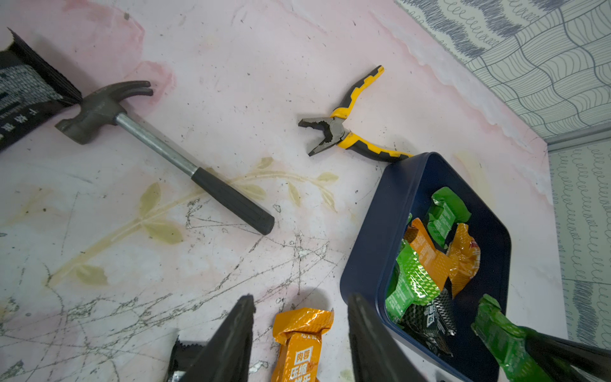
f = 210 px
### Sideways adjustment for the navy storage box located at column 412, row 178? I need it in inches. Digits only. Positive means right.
4.8

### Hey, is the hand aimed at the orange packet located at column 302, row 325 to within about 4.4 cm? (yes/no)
no

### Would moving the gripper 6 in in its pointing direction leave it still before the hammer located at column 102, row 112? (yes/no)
no

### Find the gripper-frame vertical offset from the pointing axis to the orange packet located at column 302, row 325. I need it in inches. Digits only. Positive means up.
-3.9

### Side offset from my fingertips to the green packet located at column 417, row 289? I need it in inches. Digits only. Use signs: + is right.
4.5

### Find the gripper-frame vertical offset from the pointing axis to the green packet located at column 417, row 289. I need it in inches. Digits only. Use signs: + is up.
-3.7

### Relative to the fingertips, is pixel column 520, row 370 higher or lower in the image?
lower

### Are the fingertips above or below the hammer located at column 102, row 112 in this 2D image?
below

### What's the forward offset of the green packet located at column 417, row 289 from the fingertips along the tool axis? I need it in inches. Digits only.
3.3

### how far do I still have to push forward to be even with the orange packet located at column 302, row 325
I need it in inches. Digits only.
2.1

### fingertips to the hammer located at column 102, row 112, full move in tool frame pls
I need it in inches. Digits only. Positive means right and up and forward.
[-5.7, 2.5, 3.9]

